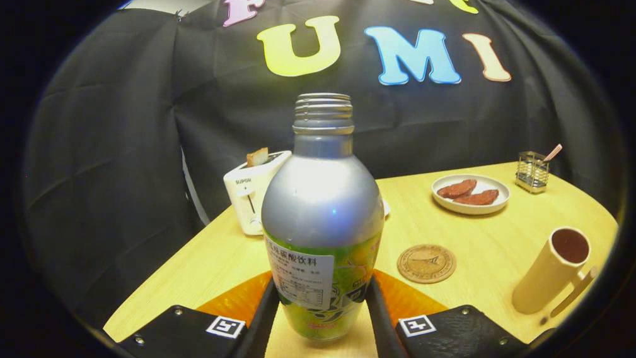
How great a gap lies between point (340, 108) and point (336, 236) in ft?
0.205

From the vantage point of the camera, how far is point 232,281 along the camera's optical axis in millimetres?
281

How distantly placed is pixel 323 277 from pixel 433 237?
0.978 ft

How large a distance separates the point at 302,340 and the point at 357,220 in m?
0.198

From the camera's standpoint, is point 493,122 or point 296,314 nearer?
point 296,314

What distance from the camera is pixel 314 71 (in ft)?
2.015

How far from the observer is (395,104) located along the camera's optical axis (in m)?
0.618

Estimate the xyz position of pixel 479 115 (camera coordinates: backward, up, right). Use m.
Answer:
(-0.579, 0.293, 0.617)

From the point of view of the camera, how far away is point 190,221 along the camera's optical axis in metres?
0.765

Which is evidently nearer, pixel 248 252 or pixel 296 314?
pixel 296 314

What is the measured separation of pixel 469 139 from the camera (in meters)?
0.617

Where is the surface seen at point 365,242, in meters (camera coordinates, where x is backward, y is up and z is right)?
(-0.087, -0.033, 0.021)

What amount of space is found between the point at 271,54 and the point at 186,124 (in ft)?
1.537

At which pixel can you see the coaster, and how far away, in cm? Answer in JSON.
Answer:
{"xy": [426, 263], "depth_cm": 24.5}

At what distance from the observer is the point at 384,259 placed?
285 mm

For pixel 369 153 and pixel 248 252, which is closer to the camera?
pixel 248 252

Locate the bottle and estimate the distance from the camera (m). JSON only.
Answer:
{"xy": [322, 220], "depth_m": 0.081}

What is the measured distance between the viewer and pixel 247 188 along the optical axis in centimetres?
37.6

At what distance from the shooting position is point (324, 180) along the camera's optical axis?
8.6 cm
